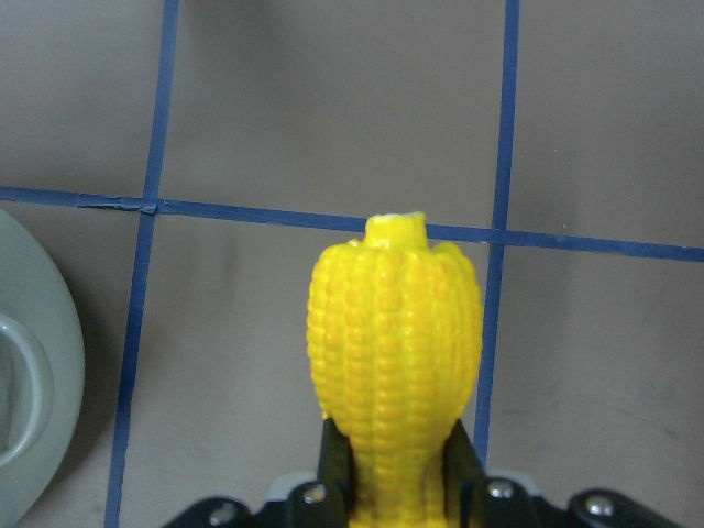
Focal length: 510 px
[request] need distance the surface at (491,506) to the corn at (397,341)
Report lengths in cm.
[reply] 4.1 cm
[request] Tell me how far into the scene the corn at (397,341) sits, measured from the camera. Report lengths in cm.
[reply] 12.6 cm
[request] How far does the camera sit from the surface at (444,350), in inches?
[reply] 5.1 in
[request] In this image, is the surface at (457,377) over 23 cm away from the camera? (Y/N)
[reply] N
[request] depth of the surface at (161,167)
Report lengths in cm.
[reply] 35.1 cm
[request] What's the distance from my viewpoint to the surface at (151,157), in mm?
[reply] 351 mm
